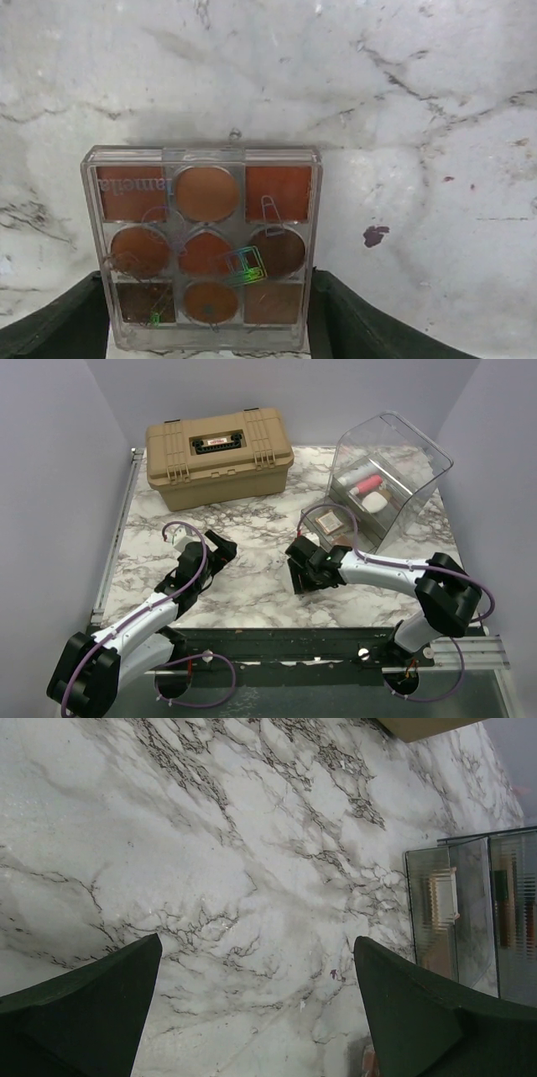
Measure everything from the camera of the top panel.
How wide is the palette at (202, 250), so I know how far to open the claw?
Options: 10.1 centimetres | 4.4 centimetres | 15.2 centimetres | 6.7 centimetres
6.7 centimetres
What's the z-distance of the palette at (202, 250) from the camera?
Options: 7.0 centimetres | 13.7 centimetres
13.7 centimetres
